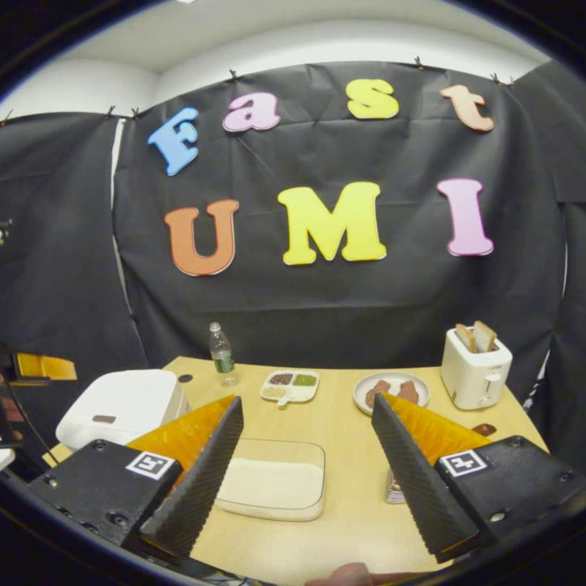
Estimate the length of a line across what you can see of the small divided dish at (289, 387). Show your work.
Physical size: about 16.3 cm
Edges: (260, 389), (317, 389)
Size in the image = 317 - 260 = 57 px
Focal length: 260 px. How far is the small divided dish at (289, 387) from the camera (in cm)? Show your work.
Distance = focal length * physical size / size in the image = 260 * 16.3 / 57 = 74.4 cm
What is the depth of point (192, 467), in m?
0.07
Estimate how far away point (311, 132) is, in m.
0.79
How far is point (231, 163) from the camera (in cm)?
85.1
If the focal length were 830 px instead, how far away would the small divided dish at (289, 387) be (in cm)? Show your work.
Distance = focal length * physical size / size in the image = 830 * 16.3 / 57 = 237.4 cm
